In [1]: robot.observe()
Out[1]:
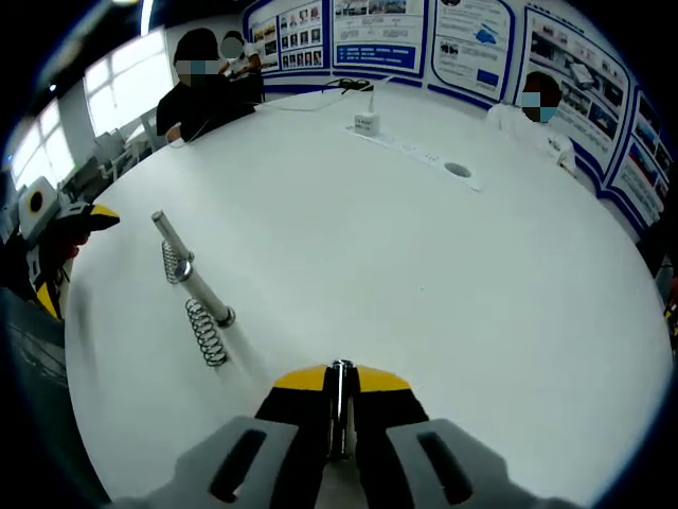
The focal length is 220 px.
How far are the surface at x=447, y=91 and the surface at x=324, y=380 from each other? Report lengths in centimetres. It comes to 215.1 centimetres.
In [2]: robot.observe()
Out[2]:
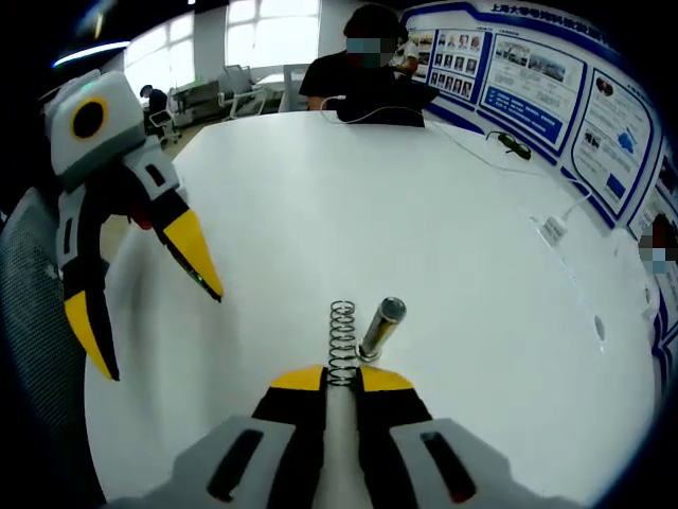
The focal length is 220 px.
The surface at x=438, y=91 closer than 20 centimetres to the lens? no
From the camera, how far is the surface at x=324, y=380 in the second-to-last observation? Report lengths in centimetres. I'd estimate 8.7 centimetres.
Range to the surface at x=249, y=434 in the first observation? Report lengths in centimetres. Estimated at 4.8 centimetres.
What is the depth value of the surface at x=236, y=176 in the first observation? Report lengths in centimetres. It's about 25.9 centimetres away.
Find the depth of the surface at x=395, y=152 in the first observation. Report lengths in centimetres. The surface at x=395, y=152 in the first observation sits about 29.7 centimetres away.
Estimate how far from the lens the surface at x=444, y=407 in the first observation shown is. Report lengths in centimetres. Looks like 10.2 centimetres.
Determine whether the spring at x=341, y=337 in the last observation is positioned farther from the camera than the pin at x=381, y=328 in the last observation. yes
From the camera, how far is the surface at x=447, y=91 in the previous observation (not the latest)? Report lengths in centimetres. Looks like 133.1 centimetres.
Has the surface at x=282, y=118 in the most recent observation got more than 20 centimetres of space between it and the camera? yes
